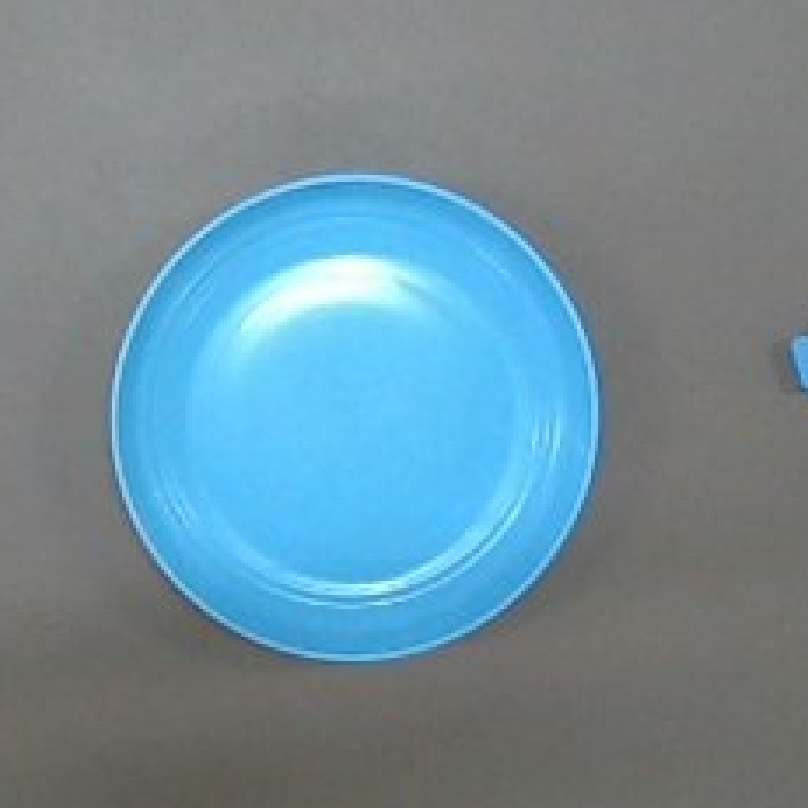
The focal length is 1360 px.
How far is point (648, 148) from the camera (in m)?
0.569
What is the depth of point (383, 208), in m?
0.552
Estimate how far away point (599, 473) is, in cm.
57.8
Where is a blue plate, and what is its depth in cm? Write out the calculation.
Location: (355, 404)
Edges: (113, 417), (596, 417)
Span in the image = 596 - 113 = 483 px
Physical span ≈ 19.6 cm
Depth = focal length * physical span / span in the image = 1360 * 19.6 / 483 = 55.2 cm
